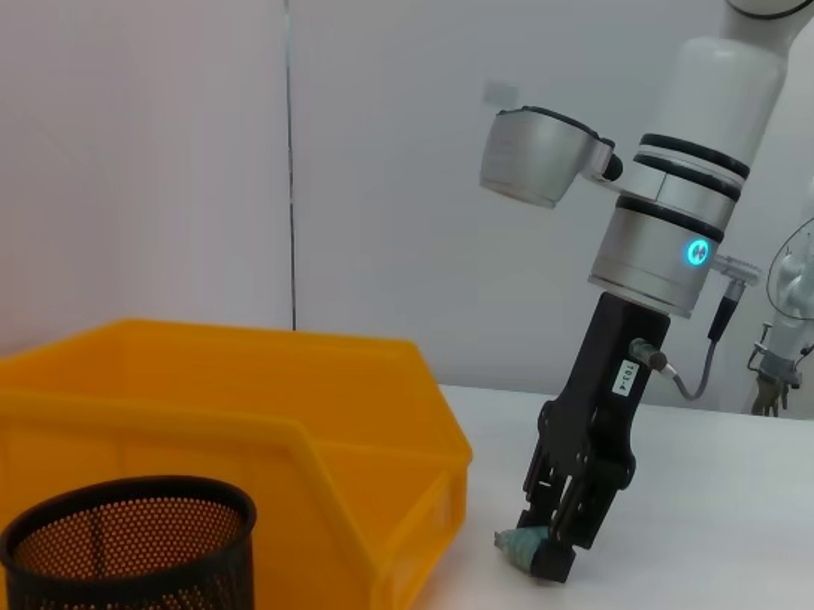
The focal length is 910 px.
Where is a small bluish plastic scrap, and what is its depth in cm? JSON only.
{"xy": [516, 549], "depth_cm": 48.4}
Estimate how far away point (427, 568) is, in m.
0.43
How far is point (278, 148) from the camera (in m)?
0.83
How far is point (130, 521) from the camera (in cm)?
34.6
